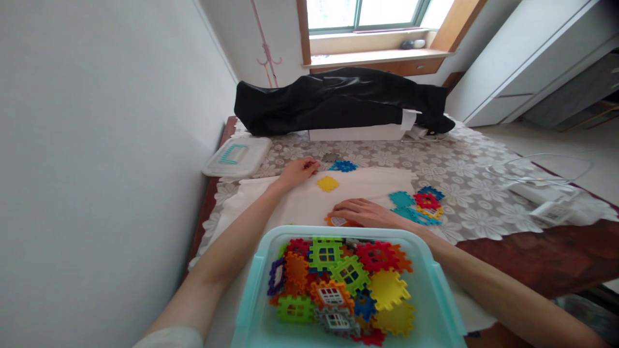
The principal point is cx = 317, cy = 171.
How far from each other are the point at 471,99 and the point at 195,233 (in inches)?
108.37

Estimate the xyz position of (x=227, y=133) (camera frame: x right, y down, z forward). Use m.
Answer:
(-0.390, -0.219, 0.662)

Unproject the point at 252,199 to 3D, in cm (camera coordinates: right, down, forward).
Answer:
(-17.5, 10.0, 41.3)

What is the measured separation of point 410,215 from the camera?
1.210ft

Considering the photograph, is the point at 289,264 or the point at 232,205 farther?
the point at 232,205

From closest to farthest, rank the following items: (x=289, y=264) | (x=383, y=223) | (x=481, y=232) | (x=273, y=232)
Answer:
1. (x=273, y=232)
2. (x=289, y=264)
3. (x=383, y=223)
4. (x=481, y=232)

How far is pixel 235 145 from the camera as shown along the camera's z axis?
22.33 inches

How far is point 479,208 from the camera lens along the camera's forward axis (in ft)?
1.272

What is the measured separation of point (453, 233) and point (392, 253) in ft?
0.773

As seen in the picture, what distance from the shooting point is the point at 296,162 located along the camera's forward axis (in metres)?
0.405

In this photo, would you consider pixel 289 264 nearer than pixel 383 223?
Yes

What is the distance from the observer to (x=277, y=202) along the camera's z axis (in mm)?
371

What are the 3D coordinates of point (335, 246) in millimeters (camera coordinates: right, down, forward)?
(31, 165, 254)

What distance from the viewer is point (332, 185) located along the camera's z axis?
431 millimetres

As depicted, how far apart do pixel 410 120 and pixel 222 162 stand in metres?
0.623

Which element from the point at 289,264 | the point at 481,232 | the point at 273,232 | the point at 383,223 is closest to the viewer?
the point at 273,232

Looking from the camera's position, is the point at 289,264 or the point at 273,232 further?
the point at 289,264

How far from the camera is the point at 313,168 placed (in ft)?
1.406

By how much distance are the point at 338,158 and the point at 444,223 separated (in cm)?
34.8

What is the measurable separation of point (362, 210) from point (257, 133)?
51.7 centimetres

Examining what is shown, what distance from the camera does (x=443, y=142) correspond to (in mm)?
567

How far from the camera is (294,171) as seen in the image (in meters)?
0.389

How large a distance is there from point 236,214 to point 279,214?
10.8 cm
